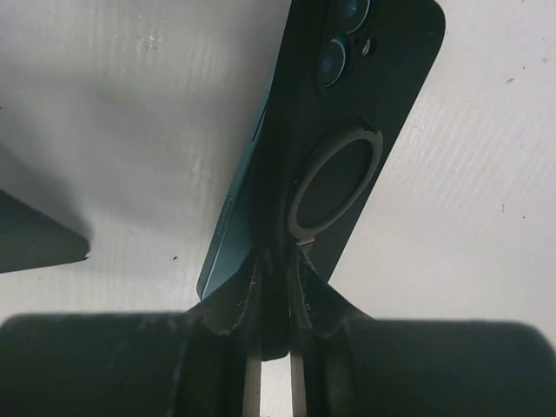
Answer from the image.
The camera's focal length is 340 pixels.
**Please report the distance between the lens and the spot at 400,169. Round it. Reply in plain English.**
Seen from the camera, the spot at 400,169 lies at a depth of 7 in.

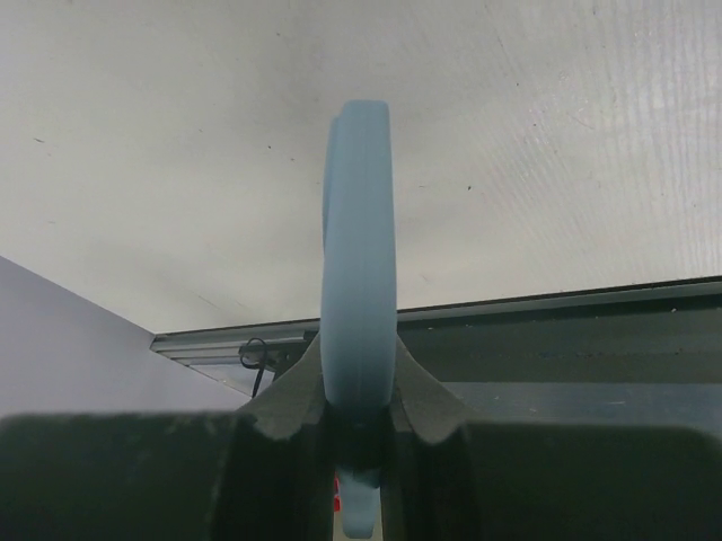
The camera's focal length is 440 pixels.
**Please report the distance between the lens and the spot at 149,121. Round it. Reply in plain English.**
Seen from the camera, the spot at 149,121 lies at a depth of 10 in.

